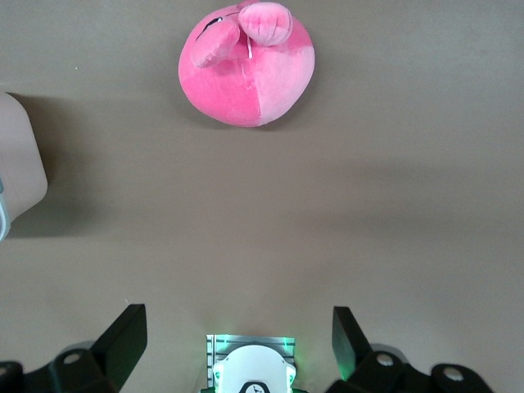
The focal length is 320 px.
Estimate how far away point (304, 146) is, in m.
0.55
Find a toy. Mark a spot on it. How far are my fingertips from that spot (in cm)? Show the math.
Where the fingertips would meet: pixel (243, 313), depth ≈ 16.4 cm
Toy: pixel (246, 70), depth ≈ 37.4 cm
Ahead = object depth - fingertip depth = 37.4 - 16.4 = 21.0 cm
Right of the fingertips ≈ -1.1 cm
Down from the fingertips ≈ -21.0 cm
Total distance = √(ahead² + right² + down²) = √(21.0² + (-1.1)² + (-21.0)²) = 29.7 cm
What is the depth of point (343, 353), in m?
0.13
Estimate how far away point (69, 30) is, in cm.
48.0
